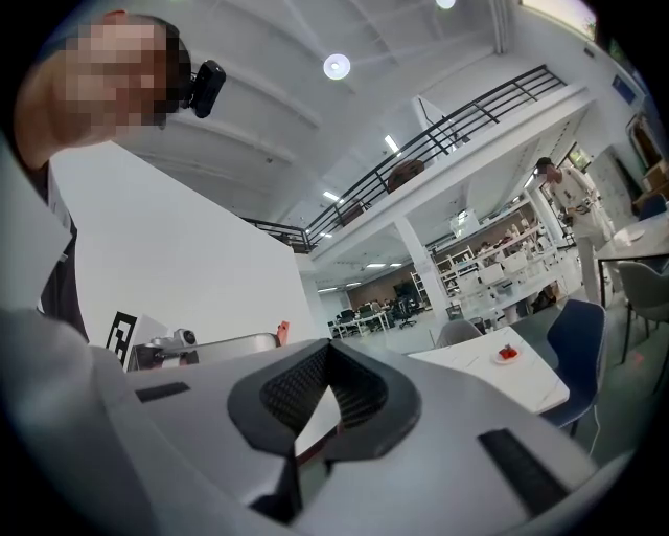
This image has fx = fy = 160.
**What's the camera's distance to pixel (437, 249)? (in m) No need to be exact.**
2.3 m

**Pixel (292, 158) is how far from the camera? (in m) No need to be exact.**
4.0 m

**Measure how far pixel (437, 249) and pixel (338, 233) are from each other. (in m) No need to be exact.**
2.0 m

**If I'm looking through this camera, how far away is pixel (291, 338)? (in m) No need to be exact.**
1.2 m

